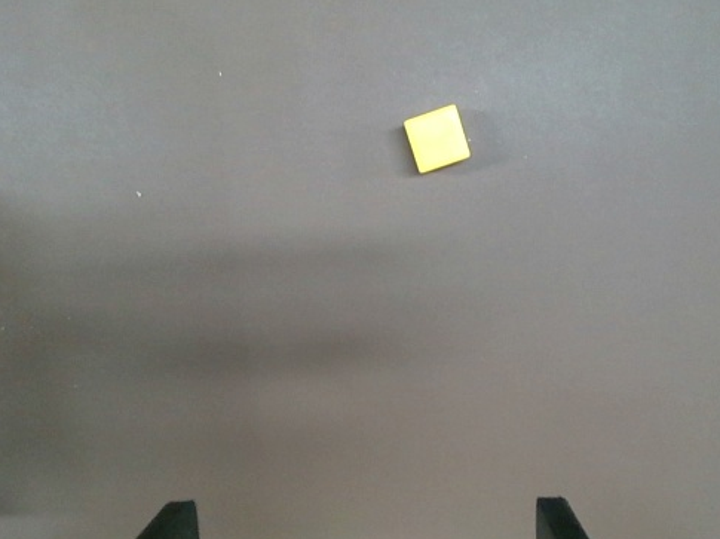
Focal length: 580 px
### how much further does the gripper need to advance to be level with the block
Roughly 39.3 centimetres.

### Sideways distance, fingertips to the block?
Right by 4.4 centimetres.

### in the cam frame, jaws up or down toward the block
Up.

